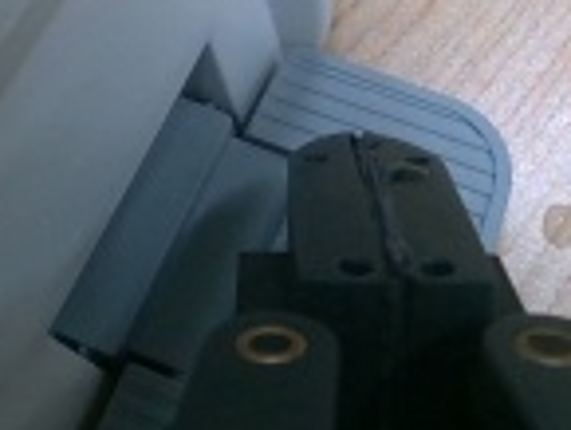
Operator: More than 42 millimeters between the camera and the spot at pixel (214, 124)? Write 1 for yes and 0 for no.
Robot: 1
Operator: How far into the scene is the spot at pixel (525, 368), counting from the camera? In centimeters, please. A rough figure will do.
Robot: 7 centimeters.
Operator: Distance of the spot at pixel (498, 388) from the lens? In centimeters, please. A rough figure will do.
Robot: 7 centimeters.
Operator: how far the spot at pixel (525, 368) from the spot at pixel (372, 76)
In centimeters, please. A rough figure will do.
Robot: 7 centimeters.
